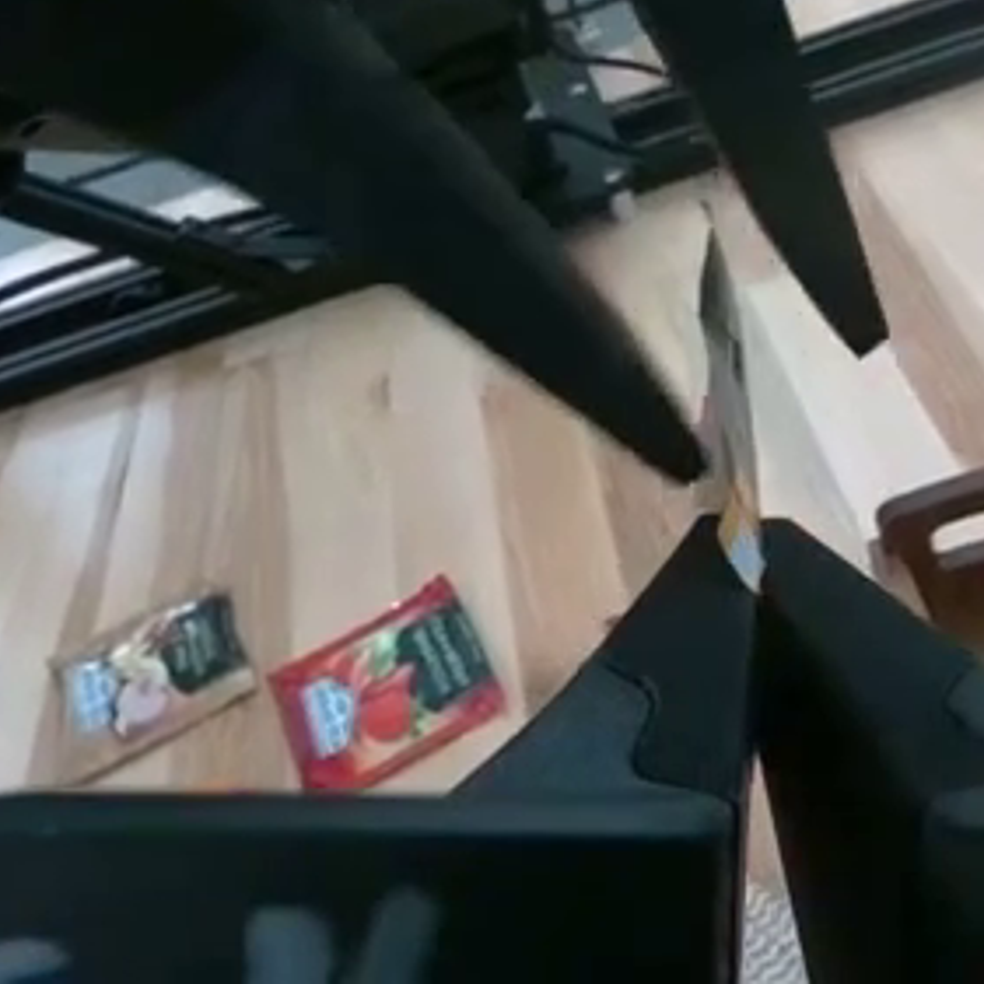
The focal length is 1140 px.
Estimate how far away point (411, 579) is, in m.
0.45
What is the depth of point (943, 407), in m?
0.44
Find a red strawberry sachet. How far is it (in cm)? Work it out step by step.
Location: (390, 691)
Edges: (292, 747), (477, 640)
Span in the image = √((477 − 292)² + (747 − 640)²) = 214 px
Real span ≈ 7.4 cm
Depth = focal length × real span ÷ span in the image = 1140 × 7.4 ÷ 214 = 39.4 cm
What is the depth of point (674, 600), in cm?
8.5
